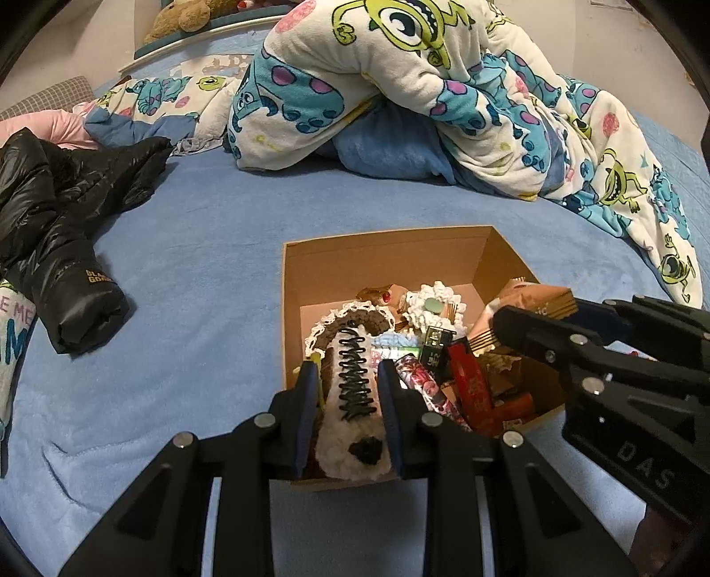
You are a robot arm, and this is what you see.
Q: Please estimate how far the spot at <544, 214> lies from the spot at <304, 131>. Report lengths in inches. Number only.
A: 19.0
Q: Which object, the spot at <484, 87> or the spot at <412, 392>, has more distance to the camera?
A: spot at <484, 87>
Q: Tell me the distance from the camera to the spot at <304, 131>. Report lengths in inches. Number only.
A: 16.1
